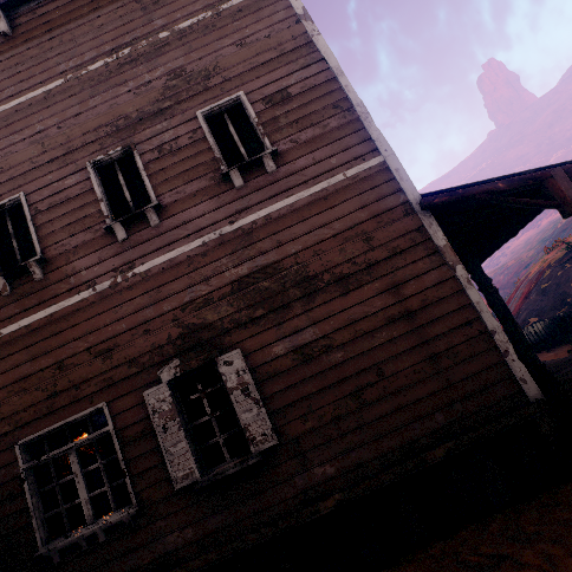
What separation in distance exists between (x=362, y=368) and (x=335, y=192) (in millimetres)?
2669

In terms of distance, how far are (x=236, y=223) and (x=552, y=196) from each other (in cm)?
448

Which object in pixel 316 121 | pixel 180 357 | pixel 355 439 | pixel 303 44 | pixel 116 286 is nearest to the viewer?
pixel 355 439

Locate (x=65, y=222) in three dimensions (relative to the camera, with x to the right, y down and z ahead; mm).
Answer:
(-3547, -997, 6150)

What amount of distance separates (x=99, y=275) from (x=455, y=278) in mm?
5247

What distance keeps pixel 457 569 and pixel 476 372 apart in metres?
2.26

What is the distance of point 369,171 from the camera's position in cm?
589

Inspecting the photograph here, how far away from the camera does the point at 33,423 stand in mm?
5250

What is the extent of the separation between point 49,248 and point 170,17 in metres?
4.71

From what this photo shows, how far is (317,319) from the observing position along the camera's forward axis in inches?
208

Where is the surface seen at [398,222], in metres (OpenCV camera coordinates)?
(1.64, -0.90, 5.60)

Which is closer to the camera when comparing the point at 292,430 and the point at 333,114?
the point at 292,430

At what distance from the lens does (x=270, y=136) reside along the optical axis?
626cm

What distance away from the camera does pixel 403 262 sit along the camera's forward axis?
213 inches

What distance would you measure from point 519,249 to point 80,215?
85266 mm

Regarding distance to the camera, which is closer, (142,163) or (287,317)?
(287,317)

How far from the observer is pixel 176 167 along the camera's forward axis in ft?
20.5

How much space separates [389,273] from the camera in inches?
213

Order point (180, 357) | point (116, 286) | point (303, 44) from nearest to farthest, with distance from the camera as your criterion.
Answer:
point (180, 357), point (116, 286), point (303, 44)

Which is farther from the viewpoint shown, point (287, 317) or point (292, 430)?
point (287, 317)

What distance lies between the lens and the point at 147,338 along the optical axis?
5.45 metres

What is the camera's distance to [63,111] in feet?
22.4

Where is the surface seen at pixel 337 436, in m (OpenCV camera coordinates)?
(0.67, 1.98, 4.81)
